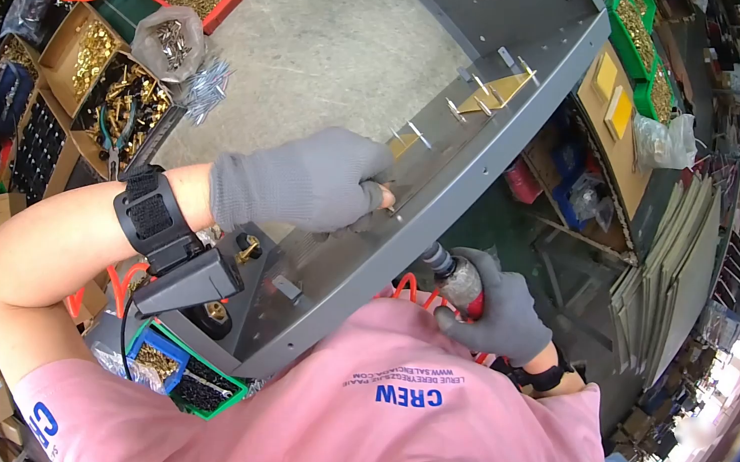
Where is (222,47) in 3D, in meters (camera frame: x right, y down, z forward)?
(-0.242, -0.309, 0.404)

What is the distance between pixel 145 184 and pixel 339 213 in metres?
0.114

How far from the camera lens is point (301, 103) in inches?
18.06

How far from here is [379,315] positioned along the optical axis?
33.6 cm

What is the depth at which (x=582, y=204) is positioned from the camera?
1.044 m

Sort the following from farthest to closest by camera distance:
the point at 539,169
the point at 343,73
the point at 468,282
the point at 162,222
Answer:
the point at 539,169 → the point at 343,73 → the point at 468,282 → the point at 162,222

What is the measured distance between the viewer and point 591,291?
1988 millimetres

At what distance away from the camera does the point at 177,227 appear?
142 millimetres

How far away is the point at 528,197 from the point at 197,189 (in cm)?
139.5

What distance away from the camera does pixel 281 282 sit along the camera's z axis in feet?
0.803

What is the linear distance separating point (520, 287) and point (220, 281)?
10.58 inches

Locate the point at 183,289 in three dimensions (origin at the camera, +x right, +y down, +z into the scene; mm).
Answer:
(-105, 36, 150)

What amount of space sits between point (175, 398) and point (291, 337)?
0.513 m

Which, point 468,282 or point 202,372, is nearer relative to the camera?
point 468,282

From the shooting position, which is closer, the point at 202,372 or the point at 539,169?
the point at 202,372

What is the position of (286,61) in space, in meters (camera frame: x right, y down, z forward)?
(-0.131, -0.277, 0.433)

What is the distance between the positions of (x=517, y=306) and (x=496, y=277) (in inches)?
1.52

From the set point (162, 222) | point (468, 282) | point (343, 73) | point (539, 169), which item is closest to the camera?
point (162, 222)

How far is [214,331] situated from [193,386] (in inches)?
16.28

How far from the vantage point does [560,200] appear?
1.111m

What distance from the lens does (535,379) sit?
0.283m

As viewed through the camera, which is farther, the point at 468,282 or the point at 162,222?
the point at 468,282

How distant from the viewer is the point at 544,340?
10.82 inches
